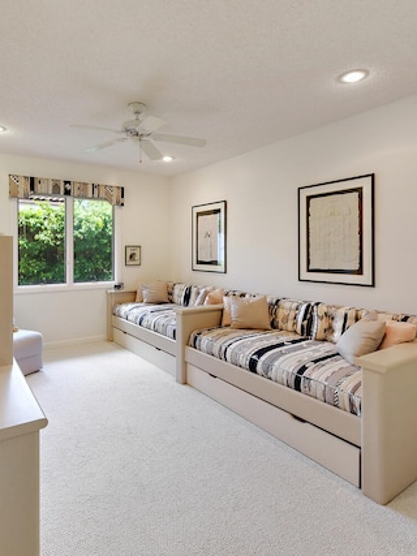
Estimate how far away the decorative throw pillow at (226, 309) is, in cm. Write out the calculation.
Opposite edges: (226, 295), (226, 326)
Real span ≈ 33.8 cm
Apparent span = 326 − 295 = 31 px
Focal length ≈ 350 px
Distance = focal length × real span ÷ apparent span = 350 × 33.8 ÷ 31 = 381.6 cm
